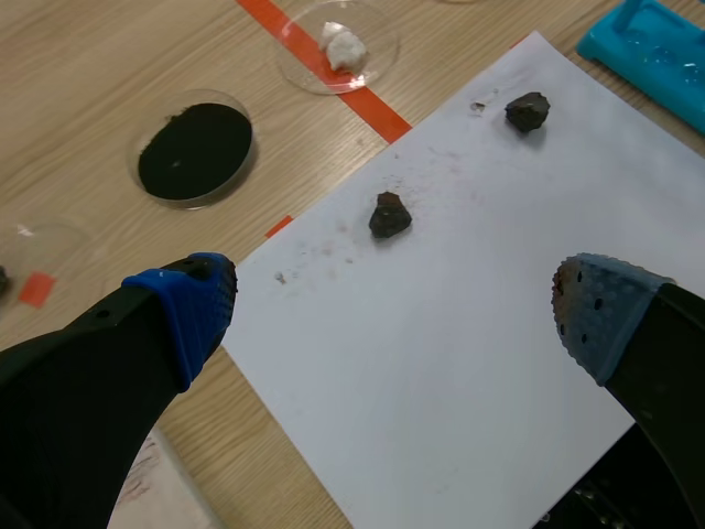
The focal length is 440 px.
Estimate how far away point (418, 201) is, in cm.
27.6
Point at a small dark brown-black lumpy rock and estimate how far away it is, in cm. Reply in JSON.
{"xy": [388, 215], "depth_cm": 25.6}
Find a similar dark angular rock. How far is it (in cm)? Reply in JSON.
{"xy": [528, 111], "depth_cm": 27.2}
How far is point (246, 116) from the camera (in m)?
0.304
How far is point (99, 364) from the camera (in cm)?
7.2
